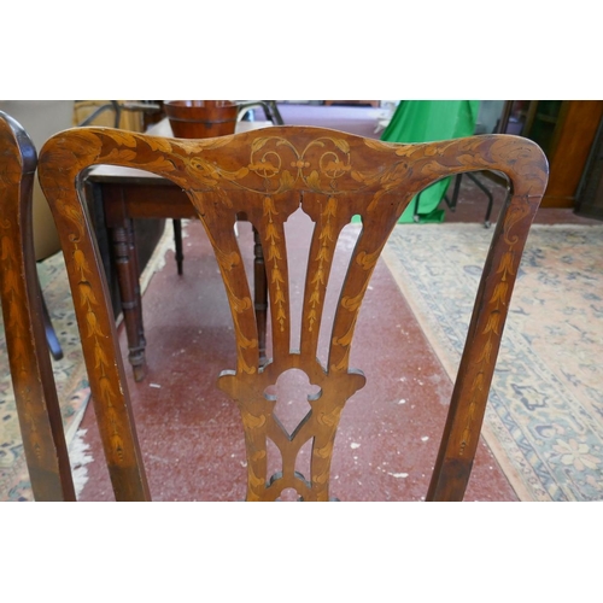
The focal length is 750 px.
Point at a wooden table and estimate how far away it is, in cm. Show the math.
Pixel: (154, 204)
Edges: (142, 378), (147, 132)
Size in the image = sqrt((147 - 142)**2 + (378 - 132)**2) = 246 px
Actual size ~ 83.1 cm
Distance from the camera = focal length * actual size / size in the image = 750 * 83.1 / 246 = 253.4 cm
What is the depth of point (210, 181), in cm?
140.0
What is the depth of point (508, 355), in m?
3.115
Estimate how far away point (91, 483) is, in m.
2.406
